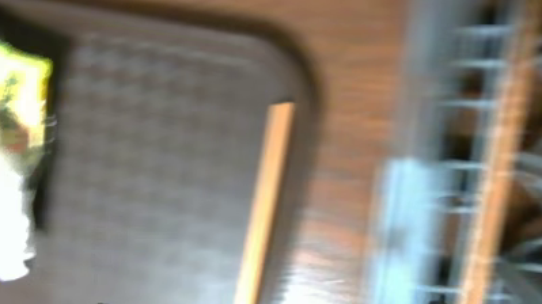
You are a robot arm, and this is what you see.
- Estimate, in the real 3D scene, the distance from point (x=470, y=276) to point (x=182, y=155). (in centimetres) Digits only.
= 17.5
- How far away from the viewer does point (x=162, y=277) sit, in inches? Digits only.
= 11.0
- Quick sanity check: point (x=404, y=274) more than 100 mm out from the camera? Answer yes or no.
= Yes
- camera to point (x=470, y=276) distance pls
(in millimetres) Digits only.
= 227
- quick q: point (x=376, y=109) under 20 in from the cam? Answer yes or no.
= Yes
